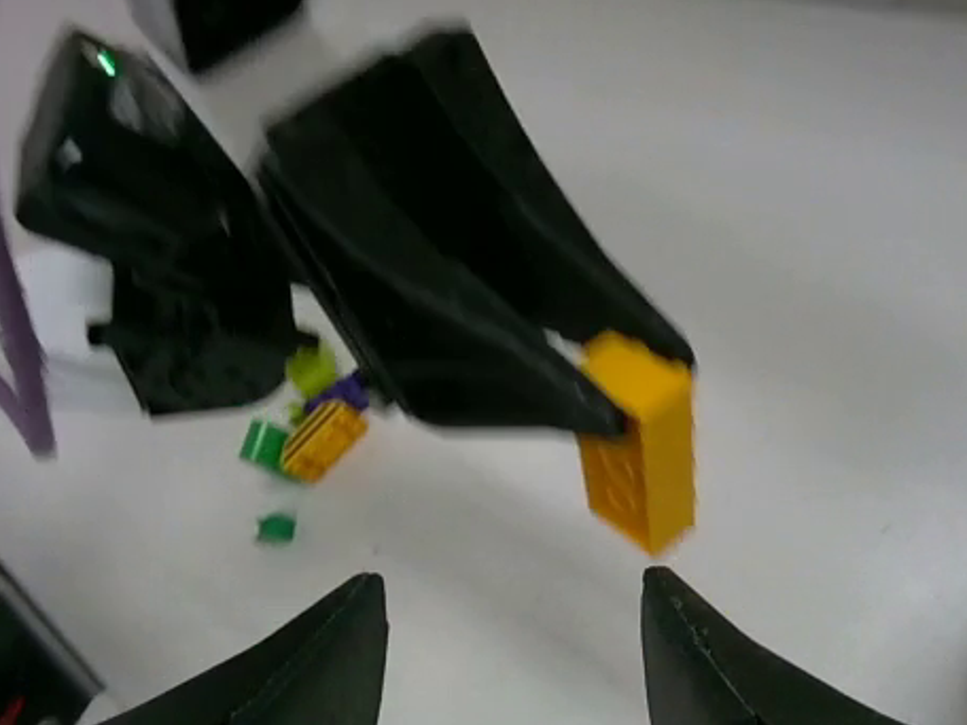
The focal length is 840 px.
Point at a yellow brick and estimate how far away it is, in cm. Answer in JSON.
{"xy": [639, 475], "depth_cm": 23.6}
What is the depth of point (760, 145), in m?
0.559
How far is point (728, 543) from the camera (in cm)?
47.4
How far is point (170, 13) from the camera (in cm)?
20.1
